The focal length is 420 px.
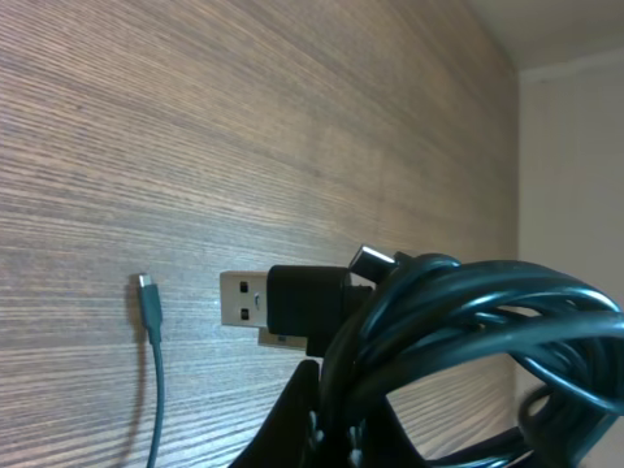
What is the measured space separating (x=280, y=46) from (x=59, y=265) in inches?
8.90

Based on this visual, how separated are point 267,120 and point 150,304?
159 millimetres

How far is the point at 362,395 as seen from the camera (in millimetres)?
74

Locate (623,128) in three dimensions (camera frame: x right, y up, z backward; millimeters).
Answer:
(540, 184, -692)

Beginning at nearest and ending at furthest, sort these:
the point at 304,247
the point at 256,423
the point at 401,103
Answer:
the point at 256,423, the point at 304,247, the point at 401,103

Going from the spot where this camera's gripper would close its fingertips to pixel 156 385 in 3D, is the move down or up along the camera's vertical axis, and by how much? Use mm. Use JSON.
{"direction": "down", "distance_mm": 56}

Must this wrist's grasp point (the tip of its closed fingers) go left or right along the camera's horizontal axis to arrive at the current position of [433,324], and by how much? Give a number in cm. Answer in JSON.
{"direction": "right", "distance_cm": 2.1}

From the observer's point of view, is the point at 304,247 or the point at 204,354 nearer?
the point at 204,354

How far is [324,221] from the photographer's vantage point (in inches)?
14.53

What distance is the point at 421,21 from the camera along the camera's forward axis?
0.509m

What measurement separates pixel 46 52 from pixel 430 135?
0.415 m

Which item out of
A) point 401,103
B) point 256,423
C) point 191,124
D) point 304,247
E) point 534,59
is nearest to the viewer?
point 191,124

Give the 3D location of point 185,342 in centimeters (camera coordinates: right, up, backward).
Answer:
(-7.9, -6.8, -27.0)

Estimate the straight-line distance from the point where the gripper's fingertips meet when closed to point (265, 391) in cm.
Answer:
24.0

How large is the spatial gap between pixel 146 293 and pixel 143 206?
51 mm

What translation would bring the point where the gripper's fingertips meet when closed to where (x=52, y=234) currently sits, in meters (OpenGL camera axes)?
(-0.135, 0.034, -0.123)

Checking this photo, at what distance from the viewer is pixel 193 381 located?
0.894ft

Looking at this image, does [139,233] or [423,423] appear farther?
[423,423]

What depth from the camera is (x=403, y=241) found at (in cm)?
46.4

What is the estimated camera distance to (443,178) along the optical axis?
542mm

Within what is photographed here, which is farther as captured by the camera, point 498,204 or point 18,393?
point 498,204

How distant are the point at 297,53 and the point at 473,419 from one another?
0.548m

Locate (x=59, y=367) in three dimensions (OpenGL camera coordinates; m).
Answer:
(-0.127, -0.067, -0.218)

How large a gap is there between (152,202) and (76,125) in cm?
5.6

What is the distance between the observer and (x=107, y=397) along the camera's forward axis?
0.770 feet

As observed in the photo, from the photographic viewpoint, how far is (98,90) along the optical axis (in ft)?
0.774

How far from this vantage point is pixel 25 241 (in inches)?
8.26
